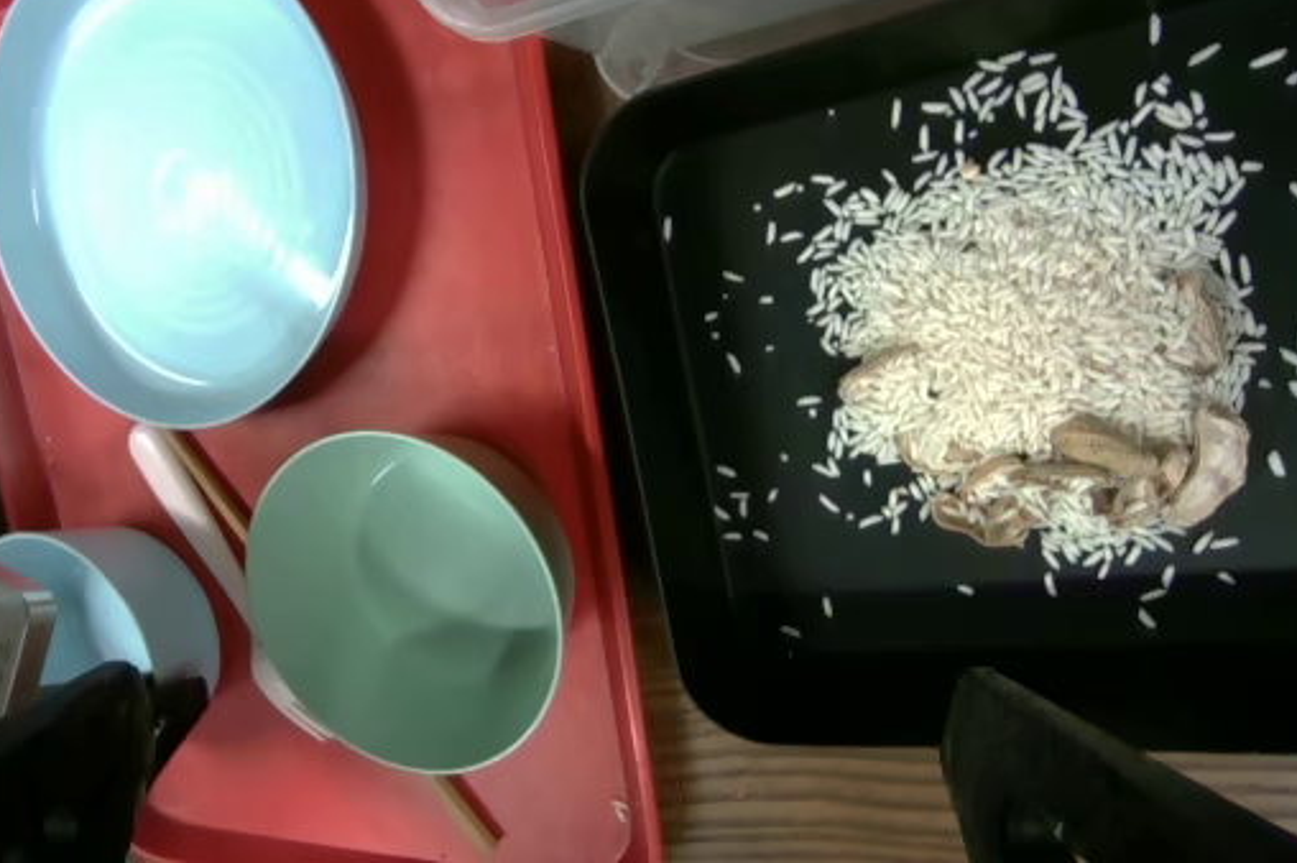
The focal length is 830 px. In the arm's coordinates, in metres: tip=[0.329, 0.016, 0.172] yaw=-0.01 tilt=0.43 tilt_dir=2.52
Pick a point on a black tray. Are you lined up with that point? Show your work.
Black tray: at (1231, 682)
Going straight down, the gripper lands at: (748, 412)
Gap right in the image ~ 0.131 m
Gap up in the image ~ -0.060 m
Image right, in the arm's axes = (cos(yaw), sin(yaw)) = (cos(-0.01), sin(-0.01)) = (1.000, -0.010)
Image up, in the arm's axes = (-sin(yaw), cos(yaw)) = (0.010, 1.000)
Move = gap right * image right + gap up * image up = 0.131 * (1.000, -0.010) + (-0.060) * (0.010, 1.000) = (0.130, -0.061) m
Goal = tip + move = (0.329, 0.016) + (0.130, -0.061) = (0.459, -0.045) m
Distance to move = sqrt(0.130**2 + (-0.061)**2) = 0.144 m
Lined up (within 0.02 m)? 0.144 >= 0.02, so no
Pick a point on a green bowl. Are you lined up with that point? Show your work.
Green bowl: at (409, 555)
Going straight down, the gripper lands at: (748, 412)
Gap right in the image ~ -0.123 m
Gap up in the image ~ -0.066 m
Image right, in the arm's axes = (cos(yaw), sin(yaw)) = (cos(-0.01), sin(-0.01)) = (1.000, -0.010)
Image up, in the arm's axes = (-sin(yaw), cos(yaw)) = (0.010, 1.000)
Move = gap right * image right + gap up * image up = -0.123 * (1.000, -0.010) + (-0.066) * (0.010, 1.000) = (-0.124, -0.065) m
Goal = tip + move = (0.329, 0.016) + (-0.124, -0.065) = (0.205, -0.049) m
Distance to move = sqrt((-0.124)**2 + (-0.065)**2) = 0.140 m
Lined up (within 0.02 m)? 0.140 >= 0.02, so no
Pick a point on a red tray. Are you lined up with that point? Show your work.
Red tray: at (455, 353)
Going straight down, the gripper lands at: (748, 412)
Gap right in the image ~ -0.103 m
Gap up in the image ~ 0.013 m
Image right, in the arm's axes = (cos(yaw), sin(yaw)) = (cos(-0.01), sin(-0.01)) = (1.000, -0.010)
Image up, in the arm's axes = (-sin(yaw), cos(yaw)) = (0.010, 1.000)
Move = gap right * image right + gap up * image up = -0.103 * (1.000, -0.010) + 0.013 * (0.010, 1.000) = (-0.103, 0.014) m
Goal = tip + move = (0.329, 0.016) + (-0.103, 0.014) = (0.226, 0.030) m
Distance to move = sqrt((-0.103)**2 + 0.014**2) = 0.104 m
Lined up (within 0.02 m)? 0.104 >= 0.02, so no
